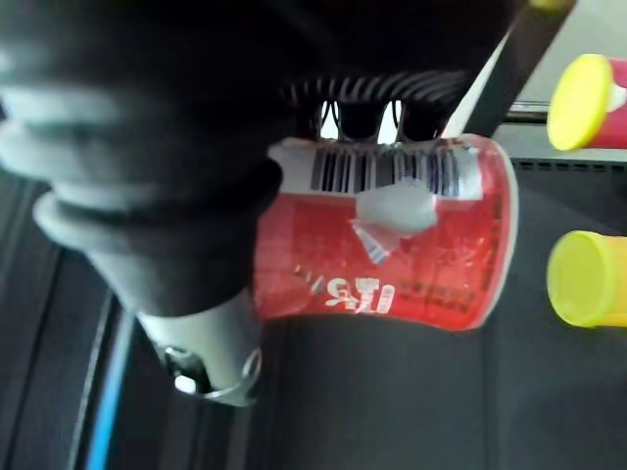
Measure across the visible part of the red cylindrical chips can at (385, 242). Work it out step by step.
Physical span ~ 5.3 cm
Edge pixels: (382, 316), (390, 144)
Span in pixels = sqrt((390 - 382)**2 + (316 - 144)**2) = 172 px
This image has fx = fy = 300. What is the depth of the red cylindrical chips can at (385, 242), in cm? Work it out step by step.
Depth = focal length * physical span / span in pixels = 300 * 5.3 / 172 = 9.2 cm
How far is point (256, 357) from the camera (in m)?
0.09
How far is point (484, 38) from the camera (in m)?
0.06
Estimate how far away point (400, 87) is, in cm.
7.8
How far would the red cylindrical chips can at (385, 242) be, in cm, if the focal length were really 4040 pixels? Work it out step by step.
Depth = focal length * physical span / span in pixels = 4040 * 5.3 / 172 = 124.5 cm
